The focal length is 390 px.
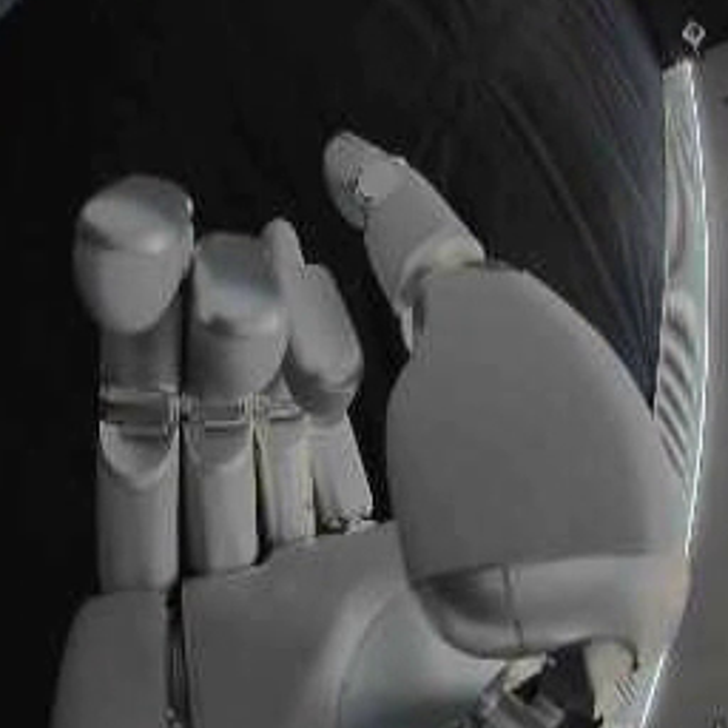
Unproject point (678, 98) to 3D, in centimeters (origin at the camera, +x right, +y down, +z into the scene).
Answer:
(209.7, -134.9, 177.5)

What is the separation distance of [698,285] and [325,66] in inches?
78.74

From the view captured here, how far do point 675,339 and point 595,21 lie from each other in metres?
1.301

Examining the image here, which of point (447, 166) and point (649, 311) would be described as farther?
point (649, 311)

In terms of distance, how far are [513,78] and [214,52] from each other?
0.856 m

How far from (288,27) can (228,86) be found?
16.7 centimetres

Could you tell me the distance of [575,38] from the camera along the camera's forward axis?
1170 mm

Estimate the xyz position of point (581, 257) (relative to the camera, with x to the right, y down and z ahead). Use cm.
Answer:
(73.5, -27.4, 115.3)

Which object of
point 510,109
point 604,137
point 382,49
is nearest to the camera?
point 382,49

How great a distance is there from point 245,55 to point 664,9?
9.300 feet

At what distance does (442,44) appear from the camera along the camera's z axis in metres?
0.804

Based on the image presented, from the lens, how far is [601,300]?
124.0 cm

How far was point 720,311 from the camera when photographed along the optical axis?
140.9 centimetres

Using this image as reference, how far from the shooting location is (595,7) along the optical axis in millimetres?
1297

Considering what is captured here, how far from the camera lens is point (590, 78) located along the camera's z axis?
1.224 meters

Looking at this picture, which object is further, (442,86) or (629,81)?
(629,81)

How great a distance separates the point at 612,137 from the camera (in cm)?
132.0

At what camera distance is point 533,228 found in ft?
3.297

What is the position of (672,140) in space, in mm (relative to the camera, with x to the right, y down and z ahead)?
(1931, -1058, 1758)

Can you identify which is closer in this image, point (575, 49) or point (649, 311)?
point (575, 49)

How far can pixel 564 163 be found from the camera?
109.8cm

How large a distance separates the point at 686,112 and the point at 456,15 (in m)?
2.109

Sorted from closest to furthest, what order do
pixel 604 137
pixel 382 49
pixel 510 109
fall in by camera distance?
pixel 382 49 < pixel 510 109 < pixel 604 137
